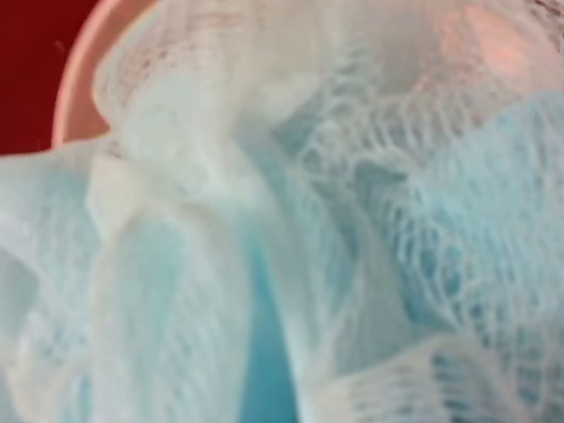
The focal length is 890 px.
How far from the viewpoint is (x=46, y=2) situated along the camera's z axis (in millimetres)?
322

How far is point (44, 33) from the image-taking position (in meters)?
0.325

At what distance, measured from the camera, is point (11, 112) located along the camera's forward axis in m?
0.340

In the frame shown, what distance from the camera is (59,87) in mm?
329

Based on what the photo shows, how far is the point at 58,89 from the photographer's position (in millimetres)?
330
